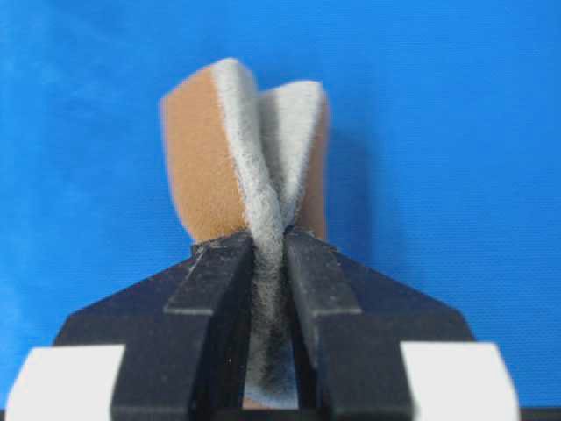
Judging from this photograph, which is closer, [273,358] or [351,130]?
[273,358]

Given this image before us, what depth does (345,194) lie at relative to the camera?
0.680 feet

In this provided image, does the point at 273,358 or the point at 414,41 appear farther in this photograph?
the point at 414,41

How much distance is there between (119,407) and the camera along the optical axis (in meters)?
0.06

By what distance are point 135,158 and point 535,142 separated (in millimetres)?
149

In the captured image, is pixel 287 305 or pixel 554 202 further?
pixel 554 202

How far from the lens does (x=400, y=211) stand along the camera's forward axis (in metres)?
0.20

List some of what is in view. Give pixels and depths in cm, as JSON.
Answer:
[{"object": "sponge", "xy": [236, 149], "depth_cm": 15.6}]

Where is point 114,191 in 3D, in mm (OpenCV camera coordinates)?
(-60, -10, 210)

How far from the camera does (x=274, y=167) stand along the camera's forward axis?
0.16 m

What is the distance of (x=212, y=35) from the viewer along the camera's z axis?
0.740ft

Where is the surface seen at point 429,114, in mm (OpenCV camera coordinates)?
(58, -39, 214)

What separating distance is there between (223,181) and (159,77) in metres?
0.08

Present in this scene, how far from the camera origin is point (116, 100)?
0.22m

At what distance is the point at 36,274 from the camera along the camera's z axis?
7.99 inches

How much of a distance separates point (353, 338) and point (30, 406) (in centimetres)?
4.1

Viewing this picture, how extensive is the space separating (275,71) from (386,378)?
17.1cm

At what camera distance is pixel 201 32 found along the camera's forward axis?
226 mm
